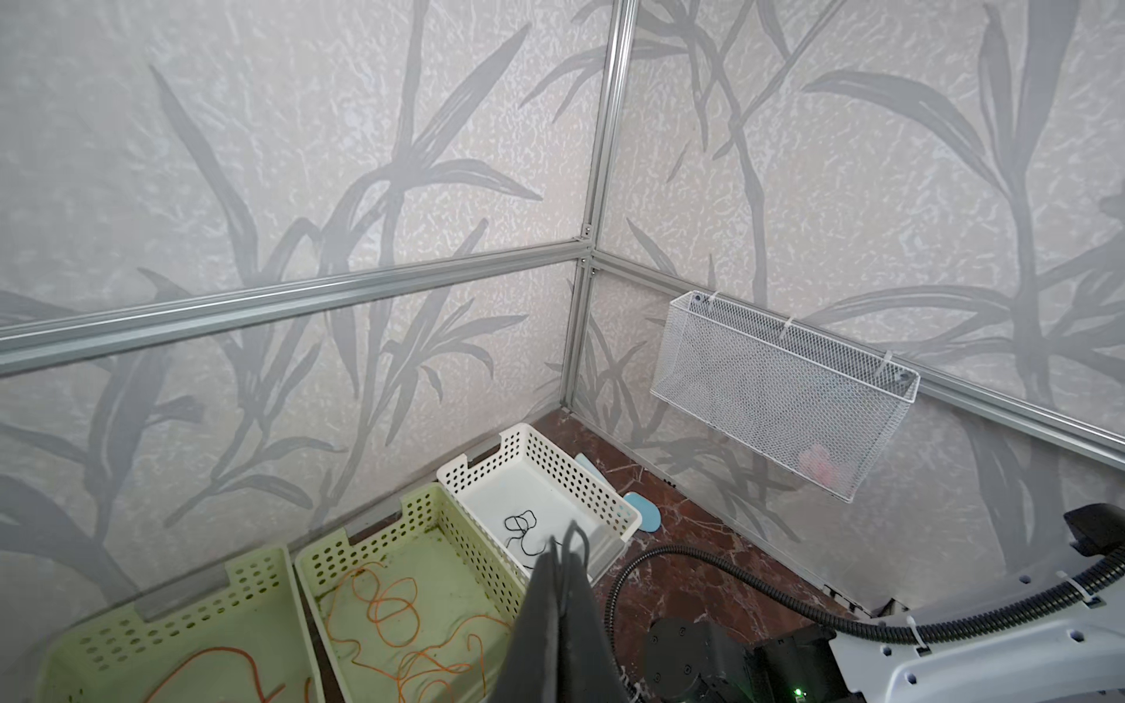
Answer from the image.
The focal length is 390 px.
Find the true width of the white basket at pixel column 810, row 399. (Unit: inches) 7.9 inches
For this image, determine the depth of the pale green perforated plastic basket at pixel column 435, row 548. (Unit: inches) 25.1 inches
